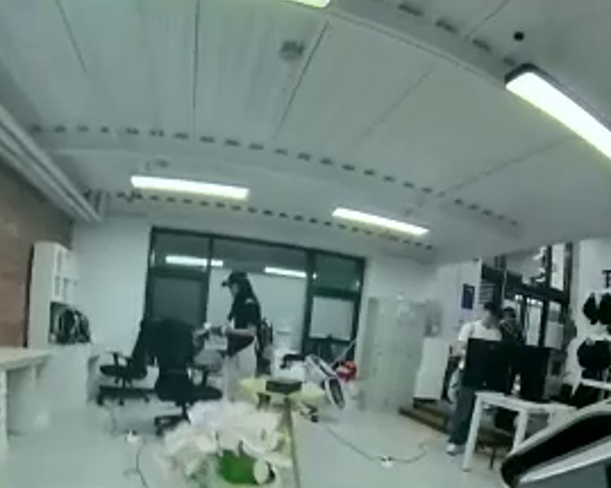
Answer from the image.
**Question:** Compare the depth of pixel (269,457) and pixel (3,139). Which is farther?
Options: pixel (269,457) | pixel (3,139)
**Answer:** pixel (3,139)

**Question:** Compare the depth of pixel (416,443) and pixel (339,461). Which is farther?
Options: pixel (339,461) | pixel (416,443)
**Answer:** pixel (416,443)

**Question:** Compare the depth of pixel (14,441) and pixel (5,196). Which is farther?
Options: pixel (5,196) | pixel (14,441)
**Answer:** pixel (5,196)

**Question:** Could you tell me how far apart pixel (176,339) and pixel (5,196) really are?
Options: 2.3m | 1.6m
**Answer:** 2.3m

